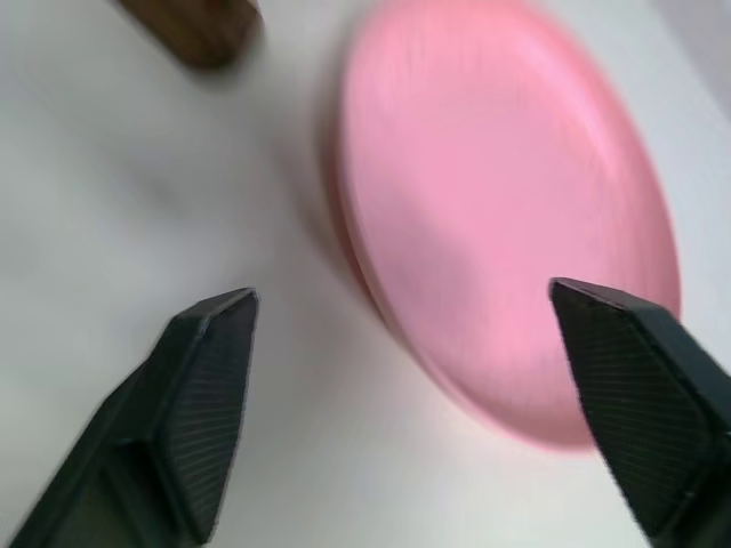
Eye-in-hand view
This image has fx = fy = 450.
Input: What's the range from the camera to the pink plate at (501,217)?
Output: 202mm.
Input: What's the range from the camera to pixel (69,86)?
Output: 123mm.
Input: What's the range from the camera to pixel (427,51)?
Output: 191mm.
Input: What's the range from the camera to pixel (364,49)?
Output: 165mm.
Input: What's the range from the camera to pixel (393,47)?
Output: 177mm.
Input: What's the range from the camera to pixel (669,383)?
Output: 64mm.
